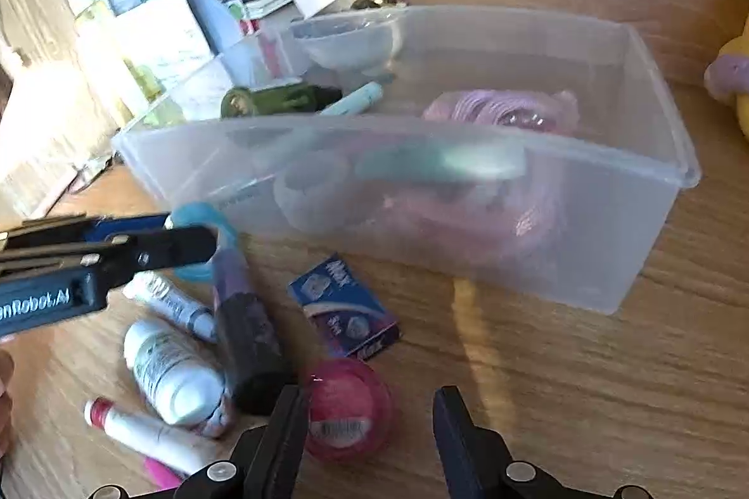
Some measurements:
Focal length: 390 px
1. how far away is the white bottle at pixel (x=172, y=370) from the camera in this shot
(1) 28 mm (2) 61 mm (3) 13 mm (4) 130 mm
4
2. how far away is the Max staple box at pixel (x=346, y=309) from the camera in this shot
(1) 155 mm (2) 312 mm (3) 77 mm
1
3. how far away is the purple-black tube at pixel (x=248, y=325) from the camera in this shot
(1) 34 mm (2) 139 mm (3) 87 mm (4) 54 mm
2
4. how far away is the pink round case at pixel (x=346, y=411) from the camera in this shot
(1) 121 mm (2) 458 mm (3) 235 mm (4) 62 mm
1
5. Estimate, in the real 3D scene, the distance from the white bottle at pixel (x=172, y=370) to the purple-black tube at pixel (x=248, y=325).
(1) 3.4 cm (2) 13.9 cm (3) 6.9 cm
1
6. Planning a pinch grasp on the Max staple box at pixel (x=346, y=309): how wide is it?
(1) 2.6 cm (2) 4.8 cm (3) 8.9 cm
1
